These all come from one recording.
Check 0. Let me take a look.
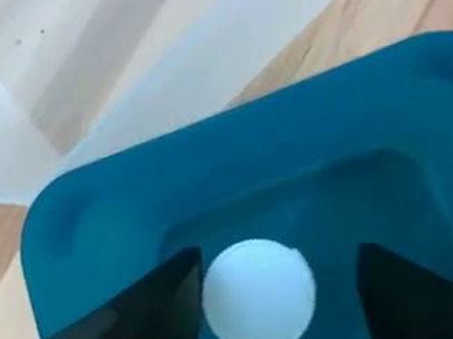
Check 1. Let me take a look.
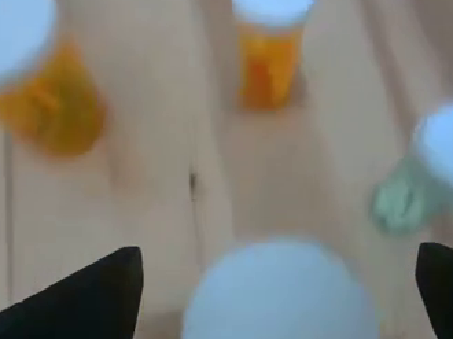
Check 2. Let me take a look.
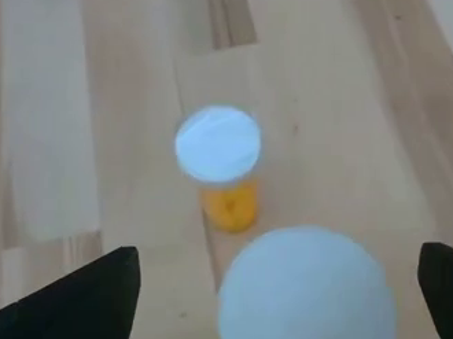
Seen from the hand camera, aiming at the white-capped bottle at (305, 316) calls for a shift down.
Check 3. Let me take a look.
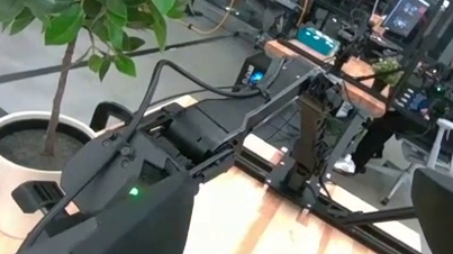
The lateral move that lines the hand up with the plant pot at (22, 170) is 30 centimeters left.
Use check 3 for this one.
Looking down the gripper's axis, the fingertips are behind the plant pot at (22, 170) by 28 centimeters.
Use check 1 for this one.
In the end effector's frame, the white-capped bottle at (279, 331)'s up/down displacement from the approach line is 1 centimeter down.
